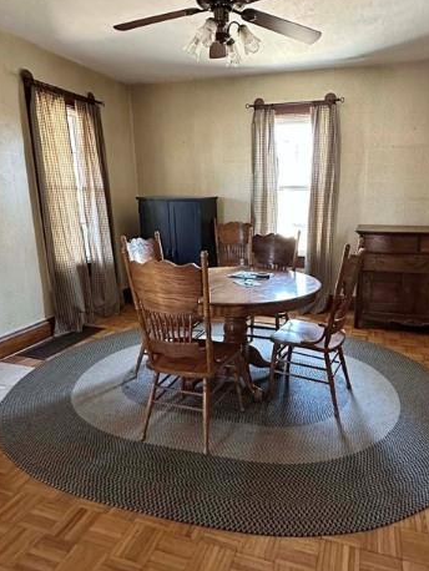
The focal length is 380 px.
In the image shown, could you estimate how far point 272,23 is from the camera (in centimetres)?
191

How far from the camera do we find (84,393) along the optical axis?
8.68 feet

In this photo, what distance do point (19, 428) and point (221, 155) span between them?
331cm

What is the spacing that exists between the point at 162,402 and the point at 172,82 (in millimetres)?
3621

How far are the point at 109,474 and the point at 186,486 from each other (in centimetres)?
39

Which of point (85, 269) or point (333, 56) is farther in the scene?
point (85, 269)

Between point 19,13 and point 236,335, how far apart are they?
2663 mm

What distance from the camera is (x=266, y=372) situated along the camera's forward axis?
2846mm

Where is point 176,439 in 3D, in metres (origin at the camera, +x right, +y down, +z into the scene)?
(-0.19, 0.82, 2.10)

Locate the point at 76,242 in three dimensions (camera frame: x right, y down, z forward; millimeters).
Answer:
(-1292, -418, 3877)

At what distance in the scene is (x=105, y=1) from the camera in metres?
2.56

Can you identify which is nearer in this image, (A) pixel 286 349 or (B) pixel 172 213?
(A) pixel 286 349

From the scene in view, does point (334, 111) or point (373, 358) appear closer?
point (373, 358)

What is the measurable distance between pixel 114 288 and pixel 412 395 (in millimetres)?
3127

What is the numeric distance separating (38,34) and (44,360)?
2.57 m

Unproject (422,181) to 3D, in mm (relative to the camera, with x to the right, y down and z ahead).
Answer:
(2099, -1046, 3642)

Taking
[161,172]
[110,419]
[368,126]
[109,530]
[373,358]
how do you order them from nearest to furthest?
[109,530] < [110,419] < [373,358] < [368,126] < [161,172]

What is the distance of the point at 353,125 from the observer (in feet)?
12.4

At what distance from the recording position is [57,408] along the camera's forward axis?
97.9 inches

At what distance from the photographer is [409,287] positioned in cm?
336

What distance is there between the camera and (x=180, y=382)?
8.90 ft

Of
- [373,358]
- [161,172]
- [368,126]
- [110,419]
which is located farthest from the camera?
[161,172]

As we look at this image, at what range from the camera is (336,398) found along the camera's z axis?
232 cm
